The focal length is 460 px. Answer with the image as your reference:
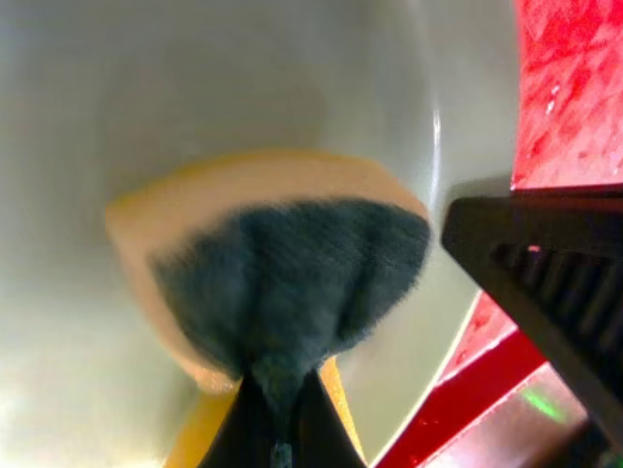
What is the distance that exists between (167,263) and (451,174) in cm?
8.0

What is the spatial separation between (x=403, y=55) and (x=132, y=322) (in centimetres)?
8.5

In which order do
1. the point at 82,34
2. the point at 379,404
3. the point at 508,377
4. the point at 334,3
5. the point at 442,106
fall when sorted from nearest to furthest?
the point at 82,34 → the point at 334,3 → the point at 442,106 → the point at 379,404 → the point at 508,377

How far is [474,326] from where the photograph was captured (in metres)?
0.187

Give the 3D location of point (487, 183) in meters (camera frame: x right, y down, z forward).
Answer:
(0.048, -0.014, 0.127)

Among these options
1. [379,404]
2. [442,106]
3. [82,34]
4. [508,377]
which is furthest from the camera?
[508,377]

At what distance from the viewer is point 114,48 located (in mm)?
75

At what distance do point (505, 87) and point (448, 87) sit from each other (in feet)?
0.043

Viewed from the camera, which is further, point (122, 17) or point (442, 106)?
point (442, 106)

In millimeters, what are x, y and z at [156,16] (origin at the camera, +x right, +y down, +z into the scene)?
(-27, -37, 76)

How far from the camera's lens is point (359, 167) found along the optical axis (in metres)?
0.115

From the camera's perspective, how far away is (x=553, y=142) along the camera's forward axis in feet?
0.525

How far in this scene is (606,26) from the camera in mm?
151

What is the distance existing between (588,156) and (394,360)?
0.365 feet

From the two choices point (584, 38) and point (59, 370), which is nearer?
point (59, 370)

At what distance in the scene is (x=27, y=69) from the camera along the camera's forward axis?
0.069 meters

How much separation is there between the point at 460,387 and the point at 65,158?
0.183 m

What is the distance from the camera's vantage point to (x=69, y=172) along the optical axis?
7.9 cm

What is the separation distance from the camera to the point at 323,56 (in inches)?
3.84

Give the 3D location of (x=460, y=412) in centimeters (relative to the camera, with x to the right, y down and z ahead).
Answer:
(6.5, 7.8, 20.3)

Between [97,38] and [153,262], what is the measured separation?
42 mm

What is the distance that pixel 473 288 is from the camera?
14.0 centimetres
